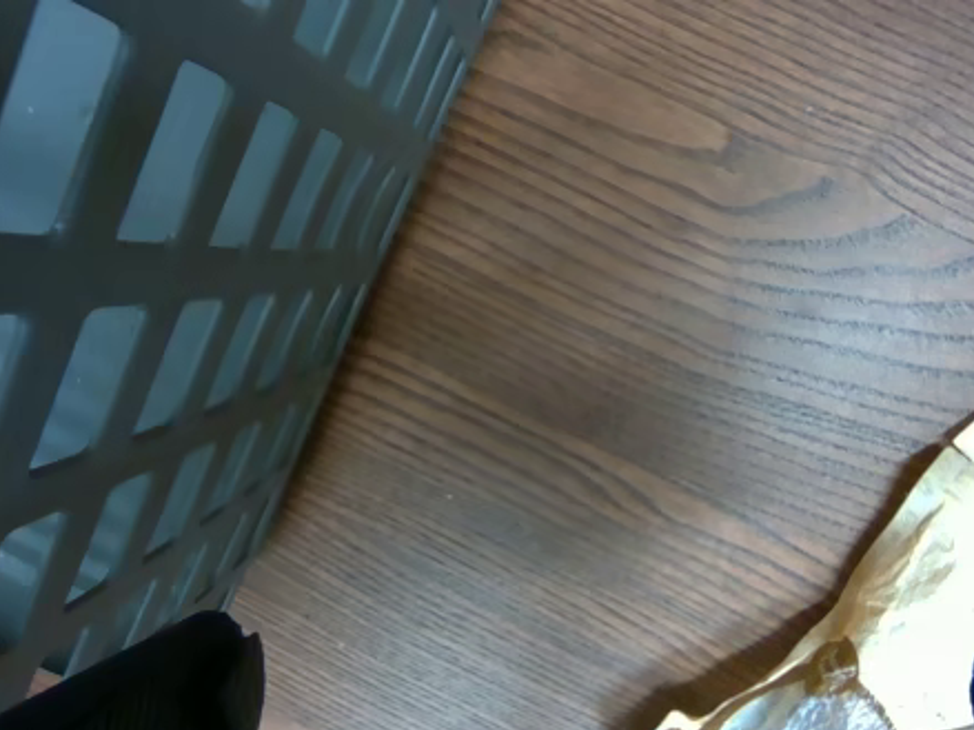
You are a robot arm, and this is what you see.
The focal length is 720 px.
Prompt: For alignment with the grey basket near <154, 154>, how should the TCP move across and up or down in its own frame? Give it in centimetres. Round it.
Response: left: 6 cm, up: 6 cm

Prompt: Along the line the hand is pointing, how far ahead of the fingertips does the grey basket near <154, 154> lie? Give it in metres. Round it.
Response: about 0.03 m

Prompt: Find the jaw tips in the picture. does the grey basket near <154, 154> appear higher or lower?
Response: higher

